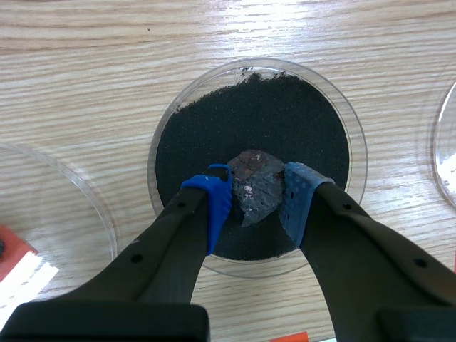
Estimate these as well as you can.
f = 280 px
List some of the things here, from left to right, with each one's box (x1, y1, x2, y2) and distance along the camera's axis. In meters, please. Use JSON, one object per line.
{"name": "red object", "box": [0, 225, 36, 281], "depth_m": 0.123}
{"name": "clear petri dish", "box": [0, 145, 118, 330], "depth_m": 0.124}
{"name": "clear petri dish", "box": [147, 58, 368, 279], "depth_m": 0.118}
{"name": "black powder", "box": [155, 73, 349, 261], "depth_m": 0.123}

